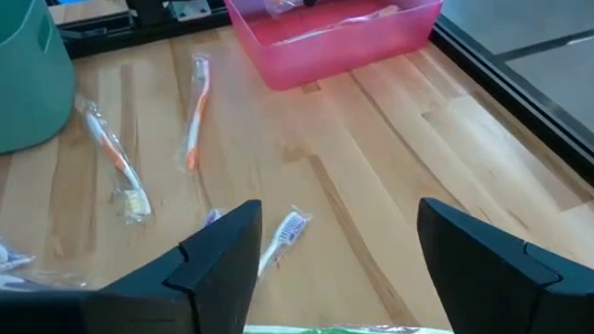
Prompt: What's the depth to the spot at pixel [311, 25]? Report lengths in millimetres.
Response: 534

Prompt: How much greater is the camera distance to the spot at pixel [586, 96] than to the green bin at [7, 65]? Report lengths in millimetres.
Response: 1311

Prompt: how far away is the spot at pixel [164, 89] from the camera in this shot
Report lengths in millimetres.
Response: 461

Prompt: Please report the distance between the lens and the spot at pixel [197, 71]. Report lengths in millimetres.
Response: 468

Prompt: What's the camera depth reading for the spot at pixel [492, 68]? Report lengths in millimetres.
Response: 425

